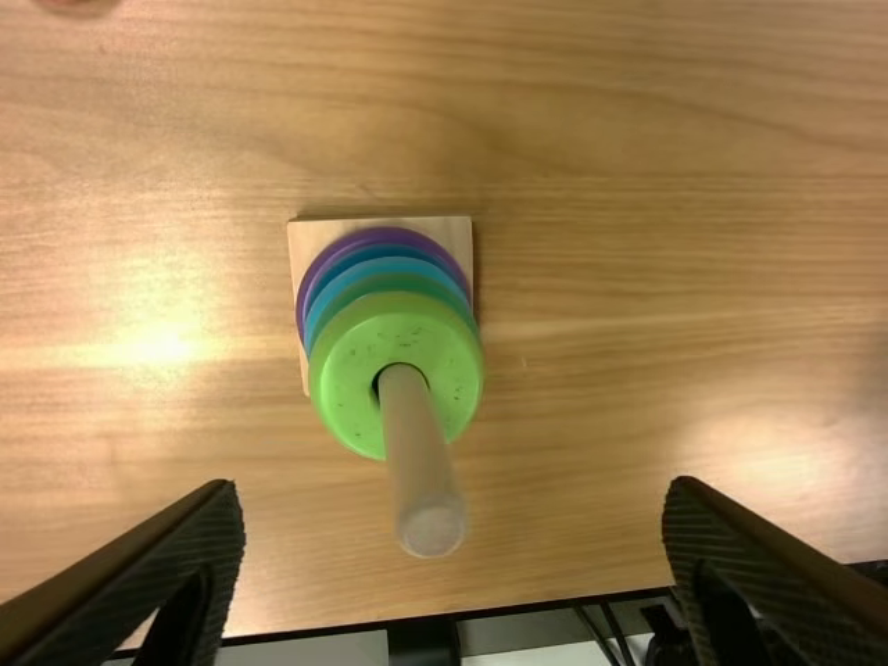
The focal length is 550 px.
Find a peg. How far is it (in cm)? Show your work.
Location: (419, 459)
Endpoints: (388, 464), (448, 456)
Size in the image = √((448 - 388)² + (464 - 456)²) = 61 px
Real size ≈ 1.3 cm
Depth = focal length × real size / size in the image = 550 × 1.3 / 61 = 11.7 cm
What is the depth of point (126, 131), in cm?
23.5
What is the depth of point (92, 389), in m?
0.264
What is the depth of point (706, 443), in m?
0.332
